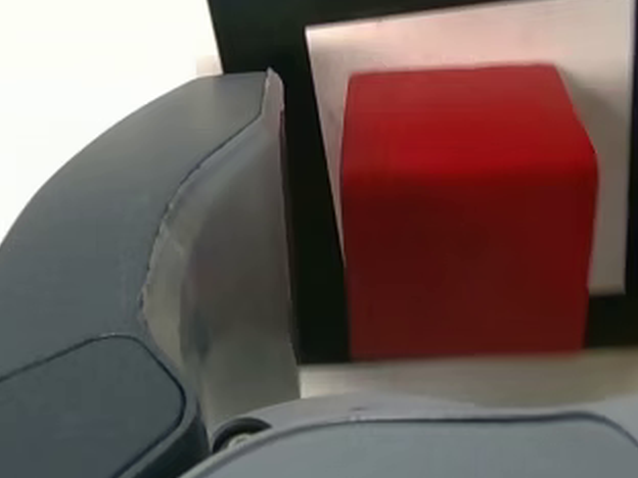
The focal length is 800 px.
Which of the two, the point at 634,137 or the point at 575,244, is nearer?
the point at 575,244

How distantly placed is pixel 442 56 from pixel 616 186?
4.7cm

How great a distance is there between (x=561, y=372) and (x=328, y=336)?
57 millimetres

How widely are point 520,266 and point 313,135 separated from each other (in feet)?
0.185

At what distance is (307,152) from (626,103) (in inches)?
2.53

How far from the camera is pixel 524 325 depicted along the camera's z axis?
0.440 feet

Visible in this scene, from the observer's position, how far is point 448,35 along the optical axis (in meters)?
0.152

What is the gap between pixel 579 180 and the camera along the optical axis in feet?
0.405

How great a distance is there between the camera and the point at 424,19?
5.94 inches

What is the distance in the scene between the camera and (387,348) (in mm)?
138

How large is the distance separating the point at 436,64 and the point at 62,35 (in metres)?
0.076

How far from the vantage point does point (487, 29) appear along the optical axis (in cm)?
15.1

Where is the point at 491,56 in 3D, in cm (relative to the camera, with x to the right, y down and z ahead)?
(3.3, -3.6, 15.4)

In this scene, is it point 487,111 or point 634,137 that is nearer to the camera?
point 487,111

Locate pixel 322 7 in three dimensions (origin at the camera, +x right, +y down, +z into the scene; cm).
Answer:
(0.1, -4.5, 15.0)

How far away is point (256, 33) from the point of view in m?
0.154

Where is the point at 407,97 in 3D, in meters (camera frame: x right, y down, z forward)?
(0.016, -0.026, 0.146)

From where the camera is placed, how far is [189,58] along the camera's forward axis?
158mm

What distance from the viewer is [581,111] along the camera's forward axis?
0.160 metres

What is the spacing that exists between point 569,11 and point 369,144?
51 millimetres
